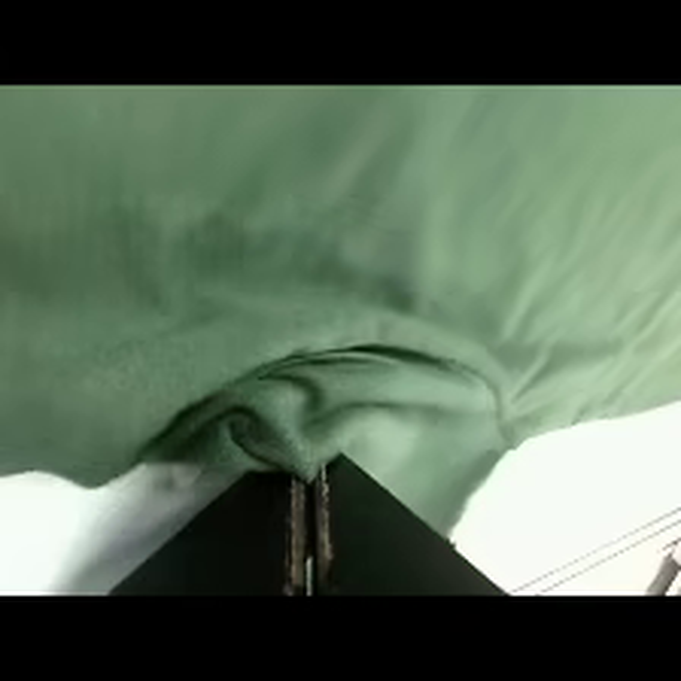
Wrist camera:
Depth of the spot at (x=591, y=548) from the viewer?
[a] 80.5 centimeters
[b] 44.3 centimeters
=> b
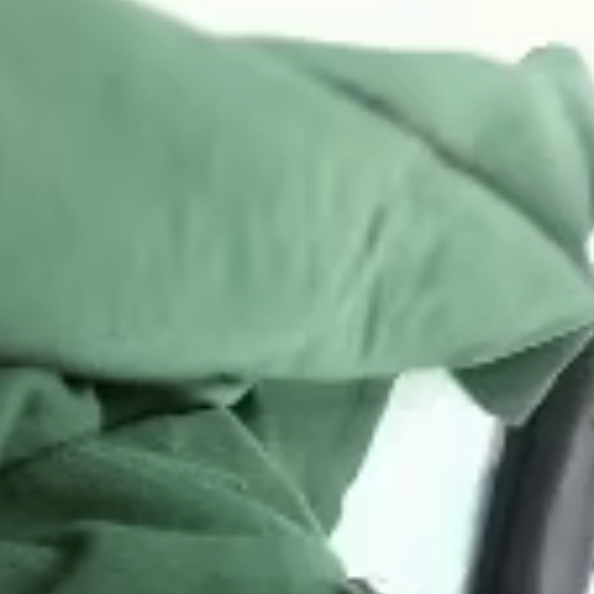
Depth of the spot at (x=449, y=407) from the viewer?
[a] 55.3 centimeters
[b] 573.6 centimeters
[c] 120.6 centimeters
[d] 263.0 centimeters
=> a
